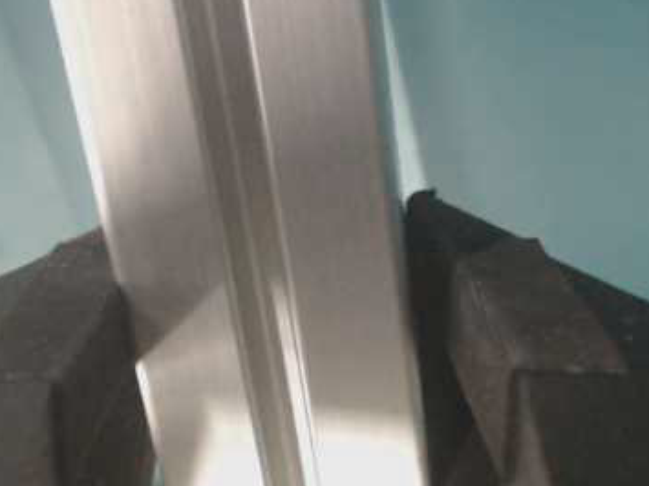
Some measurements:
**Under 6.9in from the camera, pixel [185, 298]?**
Yes.

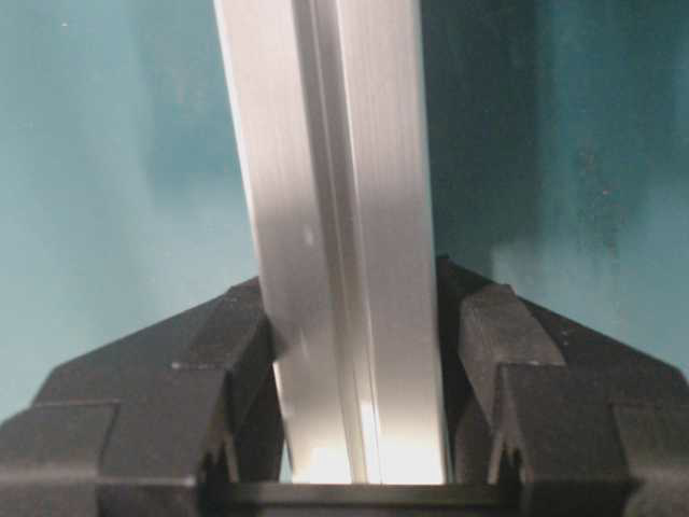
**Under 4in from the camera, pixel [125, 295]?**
No.

